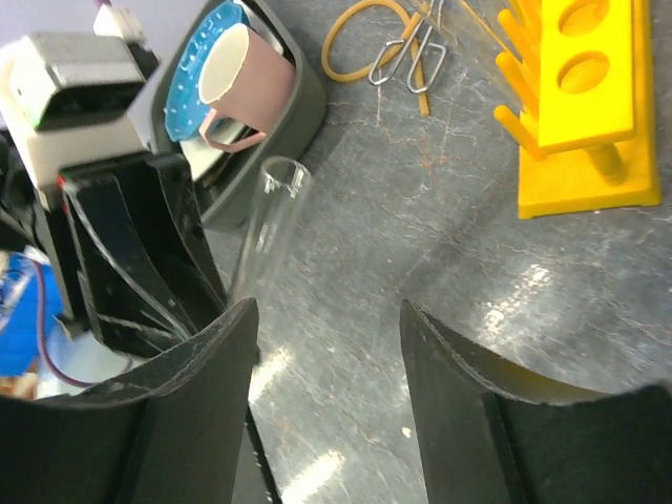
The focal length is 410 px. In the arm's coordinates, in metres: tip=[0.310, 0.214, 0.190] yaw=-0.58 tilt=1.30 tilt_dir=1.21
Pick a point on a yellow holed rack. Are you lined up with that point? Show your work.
Yellow holed rack: pixel (582, 76)
Where the gripper would land if it went straight down: (495, 353)
Gap right in the image ≈ 0.091 m
Gap up in the image ≈ 0.117 m
Image right, in the arm's axes = (cos(yaw), sin(yaw)) = (cos(-0.58), sin(-0.58)) = (0.836, -0.548)
Image up, in the arm's axes = (-sin(yaw), cos(yaw)) = (0.548, 0.836)
Move = gap right * image right + gap up * image up = 0.091 * (0.836, -0.548) + 0.117 * (0.548, 0.836) = (0.140, 0.048) m
Target = tip + move = (0.310, 0.214) + (0.140, 0.048) = (0.450, 0.262) m
Distance to move = sqrt(0.140^2 + 0.048^2) = 0.148 m
Lined up (within 0.02 m)? 0.148 >= 0.02, so no
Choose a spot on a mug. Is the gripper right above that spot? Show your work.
Mug: pixel (246, 83)
Where the gripper would land if it went straight down: (495, 353)
Gap right in the image ≈ -0.160 m
Gap up in the image ≈ 0.251 m
Image right, in the arm's axes = (cos(yaw), sin(yaw)) = (cos(-0.58), sin(-0.58)) = (0.836, -0.548)
Image up, in the arm's axes = (-sin(yaw), cos(yaw)) = (0.548, 0.836)
Move = gap right * image right + gap up * image up = -0.160 * (0.836, -0.548) + 0.251 * (0.548, 0.836) = (0.004, 0.298) m
Target = tip + move = (0.310, 0.214) + (0.004, 0.298) = (0.314, 0.512) m
Distance to move = sqrt(0.004^2 + 0.298^2) = 0.298 m
Lined up (within 0.02 m)? 0.298 >= 0.02, so no
